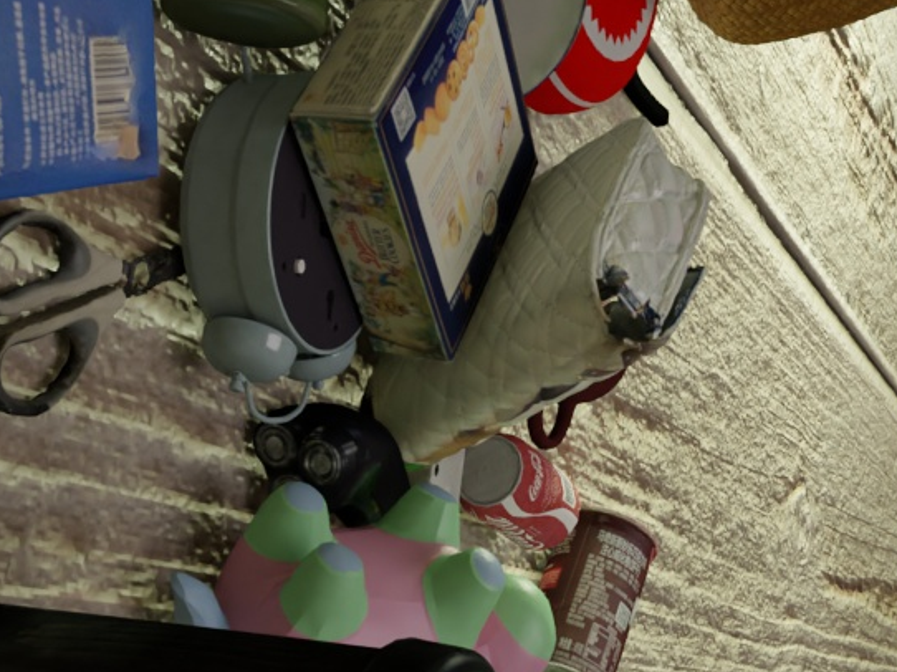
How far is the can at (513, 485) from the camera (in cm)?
91.5
